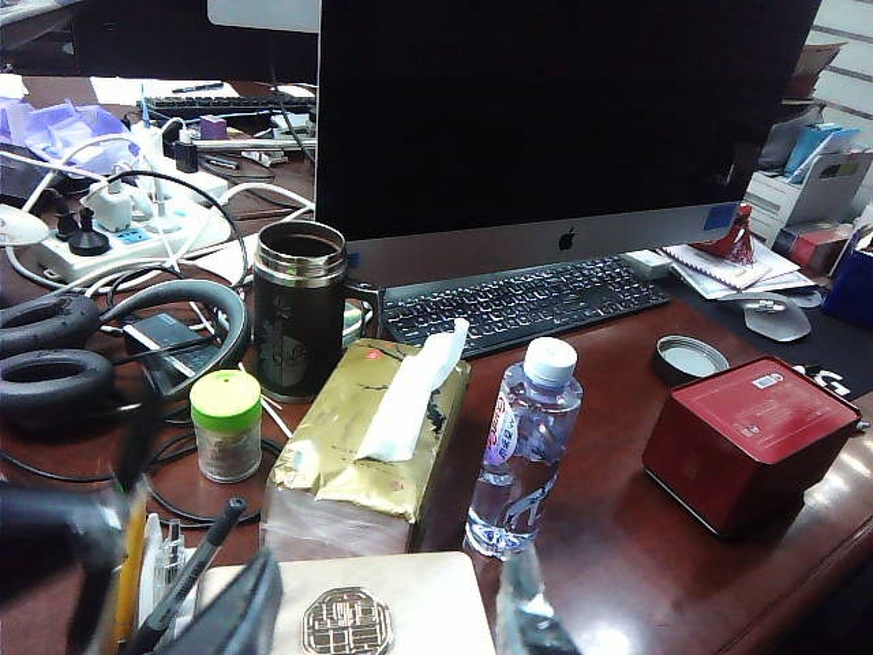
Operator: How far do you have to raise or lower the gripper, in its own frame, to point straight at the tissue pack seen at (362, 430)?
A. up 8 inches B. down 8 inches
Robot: B
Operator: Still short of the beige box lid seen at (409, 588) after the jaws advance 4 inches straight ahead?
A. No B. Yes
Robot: B
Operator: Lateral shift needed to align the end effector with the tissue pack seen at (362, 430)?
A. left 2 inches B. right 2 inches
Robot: A
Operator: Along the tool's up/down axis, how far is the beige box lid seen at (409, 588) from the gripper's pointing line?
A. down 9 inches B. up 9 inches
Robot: A
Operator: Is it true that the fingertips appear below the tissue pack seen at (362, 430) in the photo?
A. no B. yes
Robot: B
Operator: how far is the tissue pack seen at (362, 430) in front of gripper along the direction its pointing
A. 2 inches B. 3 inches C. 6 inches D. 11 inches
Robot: D
